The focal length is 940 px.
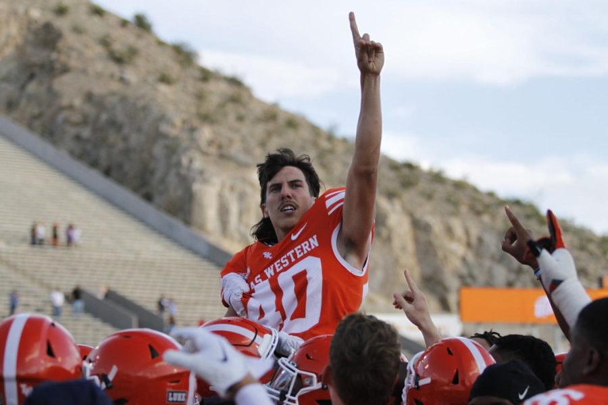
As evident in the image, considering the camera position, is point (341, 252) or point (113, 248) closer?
point (341, 252)

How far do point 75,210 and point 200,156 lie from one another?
8.95 meters

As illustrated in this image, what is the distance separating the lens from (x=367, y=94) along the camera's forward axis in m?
5.01

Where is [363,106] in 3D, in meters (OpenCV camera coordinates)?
(0.32, -0.51, 5.02)

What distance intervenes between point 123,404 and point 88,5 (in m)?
60.7

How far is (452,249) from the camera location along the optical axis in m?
46.0

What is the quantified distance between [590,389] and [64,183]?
39.0 metres

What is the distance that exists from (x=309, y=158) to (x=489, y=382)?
283 cm

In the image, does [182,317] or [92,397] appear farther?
[182,317]

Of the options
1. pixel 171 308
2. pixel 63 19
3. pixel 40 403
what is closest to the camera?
pixel 40 403

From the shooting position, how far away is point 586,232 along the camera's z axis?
182 ft

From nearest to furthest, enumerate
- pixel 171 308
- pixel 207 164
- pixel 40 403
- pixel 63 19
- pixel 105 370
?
pixel 40 403 < pixel 105 370 < pixel 171 308 < pixel 207 164 < pixel 63 19

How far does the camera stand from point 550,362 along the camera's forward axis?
4758 millimetres

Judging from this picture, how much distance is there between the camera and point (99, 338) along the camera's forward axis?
2542cm

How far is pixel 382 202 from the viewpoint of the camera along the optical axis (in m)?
46.0

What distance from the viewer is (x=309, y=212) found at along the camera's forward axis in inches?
217

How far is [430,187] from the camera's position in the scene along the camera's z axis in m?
52.2

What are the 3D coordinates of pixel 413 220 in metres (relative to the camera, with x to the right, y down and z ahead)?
(5.44, 0.89, 46.66)

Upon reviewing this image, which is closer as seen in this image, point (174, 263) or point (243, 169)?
point (174, 263)

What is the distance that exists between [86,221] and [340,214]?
32804mm

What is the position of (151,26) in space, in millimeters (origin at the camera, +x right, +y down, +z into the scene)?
(-10232, -11820, 63188)

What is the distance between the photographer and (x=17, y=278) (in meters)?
29.8

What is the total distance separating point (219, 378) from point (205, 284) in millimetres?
30676
